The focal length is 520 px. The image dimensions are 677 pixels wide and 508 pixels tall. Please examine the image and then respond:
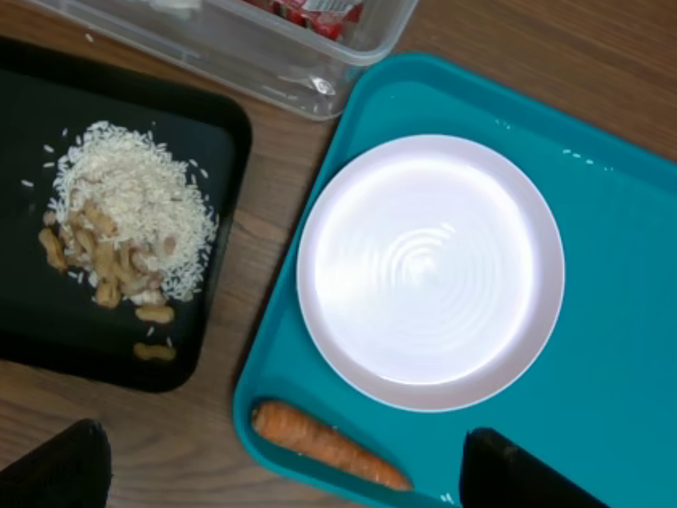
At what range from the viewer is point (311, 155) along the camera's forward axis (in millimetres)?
367

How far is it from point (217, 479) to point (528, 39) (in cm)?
38.8

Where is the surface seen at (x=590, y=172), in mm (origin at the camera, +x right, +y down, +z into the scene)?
(186, -60, 408)

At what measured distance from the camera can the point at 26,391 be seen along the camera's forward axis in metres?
0.326

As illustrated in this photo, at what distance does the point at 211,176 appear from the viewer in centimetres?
35.3

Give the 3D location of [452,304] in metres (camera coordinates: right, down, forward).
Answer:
(0.080, 0.036, 0.381)

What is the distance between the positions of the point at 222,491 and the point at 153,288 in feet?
0.486

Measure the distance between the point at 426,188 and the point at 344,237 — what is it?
0.067 metres

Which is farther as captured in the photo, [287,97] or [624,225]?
[624,225]

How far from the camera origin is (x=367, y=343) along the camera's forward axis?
36.8cm

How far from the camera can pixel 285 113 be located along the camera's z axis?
1.193 feet

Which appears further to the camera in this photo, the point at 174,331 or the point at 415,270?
the point at 415,270

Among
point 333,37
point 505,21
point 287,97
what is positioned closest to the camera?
point 333,37

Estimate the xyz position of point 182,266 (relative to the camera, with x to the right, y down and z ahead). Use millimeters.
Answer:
(-106, 8, 345)

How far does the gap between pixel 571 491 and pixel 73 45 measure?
1.240ft

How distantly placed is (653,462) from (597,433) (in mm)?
52

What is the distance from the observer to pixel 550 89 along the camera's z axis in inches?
15.89

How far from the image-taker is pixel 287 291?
14.08 inches

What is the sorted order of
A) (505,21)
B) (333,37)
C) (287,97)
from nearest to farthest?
(333,37), (287,97), (505,21)

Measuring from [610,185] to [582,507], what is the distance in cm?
39.3

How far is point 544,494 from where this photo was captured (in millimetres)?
71

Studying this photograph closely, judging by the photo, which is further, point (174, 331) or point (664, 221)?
point (664, 221)

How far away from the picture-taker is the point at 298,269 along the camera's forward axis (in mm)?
343
